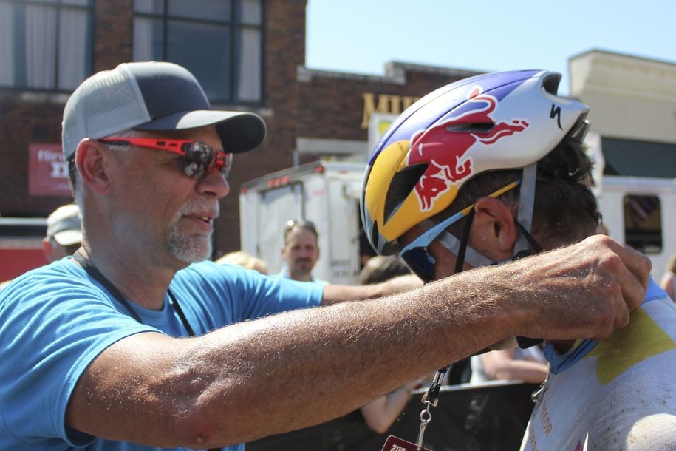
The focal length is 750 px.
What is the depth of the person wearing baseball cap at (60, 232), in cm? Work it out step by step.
Edges: (62, 205), (62, 258)
Actual size: about 35.1 cm
Size in pixels = 258 - 205 = 53 px
Depth = focal length * actual size / size in pixels = 750 * 35.1 / 53 = 496.7 cm
